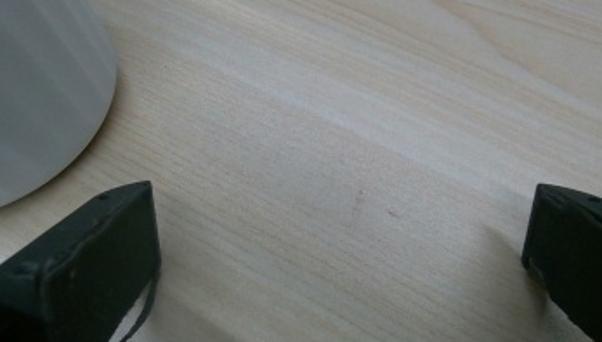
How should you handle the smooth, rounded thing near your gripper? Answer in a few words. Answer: Grip its sides gently but securely
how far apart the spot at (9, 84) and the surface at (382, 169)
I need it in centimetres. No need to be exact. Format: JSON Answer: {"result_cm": 10}
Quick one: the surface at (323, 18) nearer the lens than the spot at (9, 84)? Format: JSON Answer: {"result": false}
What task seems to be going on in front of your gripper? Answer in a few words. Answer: Unclear; perhaps approaching an object
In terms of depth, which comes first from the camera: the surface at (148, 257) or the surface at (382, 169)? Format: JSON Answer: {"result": "surface at (148, 257)"}
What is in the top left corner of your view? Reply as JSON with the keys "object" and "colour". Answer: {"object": "smooth rounded object, partly out of view", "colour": "grey"}
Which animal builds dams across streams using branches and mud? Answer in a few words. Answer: The beaver
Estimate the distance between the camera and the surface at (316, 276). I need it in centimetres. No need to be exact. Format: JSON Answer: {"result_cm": 10}
